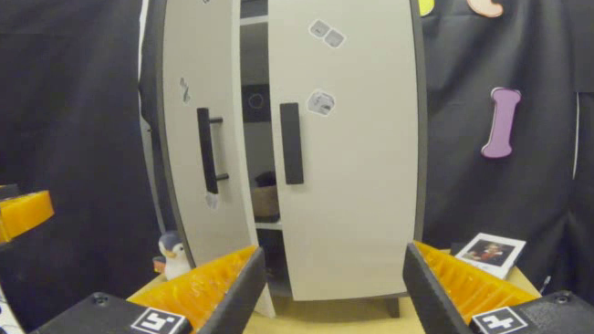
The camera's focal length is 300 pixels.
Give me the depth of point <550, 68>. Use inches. 30.8in
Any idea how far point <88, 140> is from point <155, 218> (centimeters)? 59.2cm
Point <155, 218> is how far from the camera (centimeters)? 144.1cm
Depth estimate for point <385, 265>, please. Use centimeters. 54.6cm
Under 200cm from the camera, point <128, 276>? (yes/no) yes
